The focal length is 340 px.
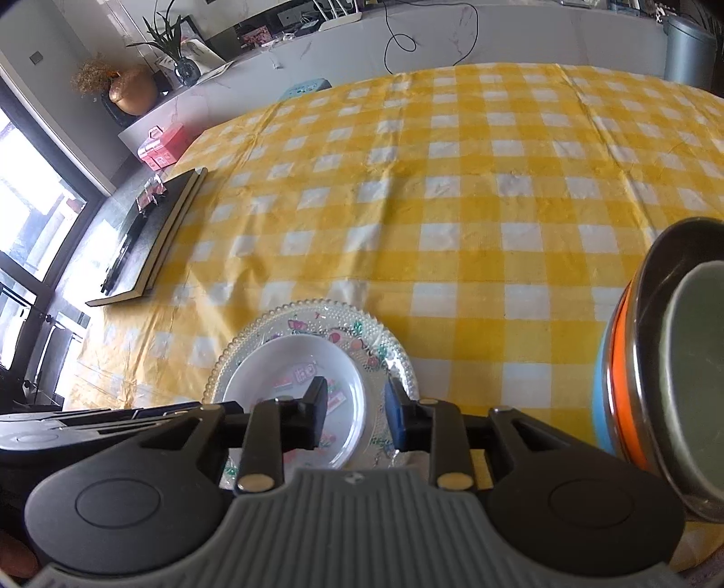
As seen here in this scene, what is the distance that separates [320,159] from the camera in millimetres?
347

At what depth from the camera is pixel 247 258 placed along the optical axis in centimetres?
30.2

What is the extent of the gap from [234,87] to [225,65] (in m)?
0.154

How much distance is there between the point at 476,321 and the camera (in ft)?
0.672

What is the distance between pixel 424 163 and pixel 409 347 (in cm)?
17.9

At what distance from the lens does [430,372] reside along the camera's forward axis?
19.8 centimetres

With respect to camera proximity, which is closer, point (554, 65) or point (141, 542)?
point (141, 542)

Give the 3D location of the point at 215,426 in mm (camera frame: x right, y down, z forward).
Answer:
(-37, 32, 79)

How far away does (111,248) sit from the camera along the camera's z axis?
39.3cm

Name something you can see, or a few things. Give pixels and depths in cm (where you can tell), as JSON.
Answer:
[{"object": "small white plate", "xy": [281, 371], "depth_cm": 21.2}, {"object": "black notebook", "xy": [150, 244], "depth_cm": 34.4}, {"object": "clear beaded glass plate", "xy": [385, 344]}]

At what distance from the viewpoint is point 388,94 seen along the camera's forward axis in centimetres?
38.6

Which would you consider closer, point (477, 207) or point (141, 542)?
point (141, 542)

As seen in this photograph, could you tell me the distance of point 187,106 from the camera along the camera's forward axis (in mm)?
1468

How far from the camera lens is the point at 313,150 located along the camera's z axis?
36.3 centimetres

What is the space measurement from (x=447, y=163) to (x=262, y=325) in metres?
0.213

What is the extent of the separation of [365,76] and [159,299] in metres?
1.394

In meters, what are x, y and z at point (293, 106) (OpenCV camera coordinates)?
(-0.097, -0.307, 0.456)

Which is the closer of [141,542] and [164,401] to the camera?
[141,542]
